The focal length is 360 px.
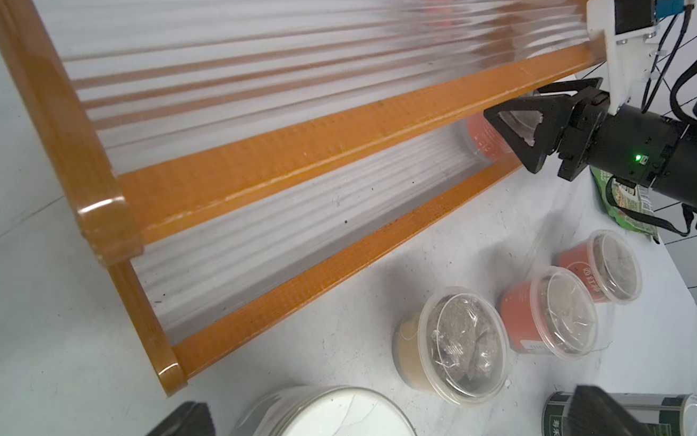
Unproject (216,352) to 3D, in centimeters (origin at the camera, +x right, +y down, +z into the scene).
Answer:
(-8.0, 7.8, 22.8)

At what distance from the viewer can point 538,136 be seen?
0.974 feet

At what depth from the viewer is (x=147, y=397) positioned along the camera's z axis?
0.22 metres

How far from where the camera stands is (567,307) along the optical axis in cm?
31.7

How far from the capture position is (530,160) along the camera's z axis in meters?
0.31

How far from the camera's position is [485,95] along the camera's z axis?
20.6 cm

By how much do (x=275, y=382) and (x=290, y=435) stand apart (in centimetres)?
9.8

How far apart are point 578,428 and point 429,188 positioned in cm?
29.6

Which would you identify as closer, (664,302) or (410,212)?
(410,212)

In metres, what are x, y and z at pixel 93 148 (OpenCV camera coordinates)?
(-0.068, -0.017, 0.099)

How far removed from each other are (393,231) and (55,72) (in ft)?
0.85

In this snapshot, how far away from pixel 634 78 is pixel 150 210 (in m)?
0.34

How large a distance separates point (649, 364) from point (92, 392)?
0.59 metres

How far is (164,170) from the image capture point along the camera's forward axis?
0.367ft

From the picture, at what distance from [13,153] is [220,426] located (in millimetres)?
205

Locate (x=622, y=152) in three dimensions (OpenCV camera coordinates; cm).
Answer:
(21.7, -4.8, 26.9)

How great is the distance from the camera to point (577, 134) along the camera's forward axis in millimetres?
279

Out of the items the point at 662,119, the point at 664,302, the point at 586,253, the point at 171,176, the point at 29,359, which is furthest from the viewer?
the point at 664,302

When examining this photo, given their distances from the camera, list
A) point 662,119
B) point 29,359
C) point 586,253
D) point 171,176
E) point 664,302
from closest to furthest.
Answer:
point 171,176 < point 29,359 < point 662,119 < point 586,253 < point 664,302

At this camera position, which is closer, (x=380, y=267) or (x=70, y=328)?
(x=70, y=328)

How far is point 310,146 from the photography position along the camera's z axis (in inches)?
5.36

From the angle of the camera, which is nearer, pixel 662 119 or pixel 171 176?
pixel 171 176

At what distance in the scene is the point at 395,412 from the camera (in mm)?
179
